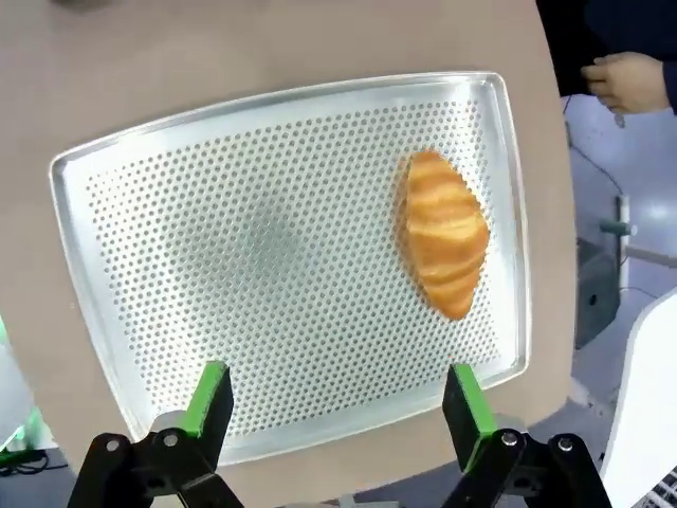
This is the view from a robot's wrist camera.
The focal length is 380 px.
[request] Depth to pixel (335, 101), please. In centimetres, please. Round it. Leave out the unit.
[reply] 29
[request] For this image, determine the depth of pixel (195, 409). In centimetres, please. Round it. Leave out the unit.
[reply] 10
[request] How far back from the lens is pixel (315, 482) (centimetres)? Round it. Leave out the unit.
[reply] 36
